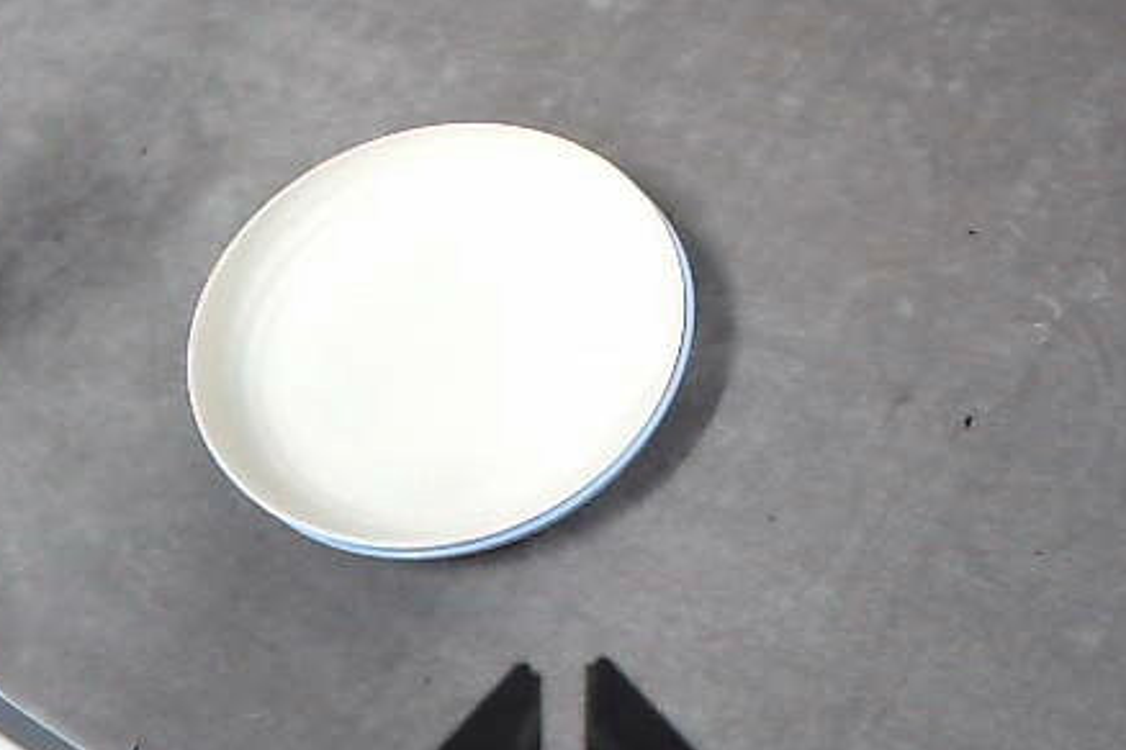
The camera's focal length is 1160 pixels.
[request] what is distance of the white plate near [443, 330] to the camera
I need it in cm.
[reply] ~48.7 centimetres.
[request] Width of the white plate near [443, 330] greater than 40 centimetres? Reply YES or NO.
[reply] NO.
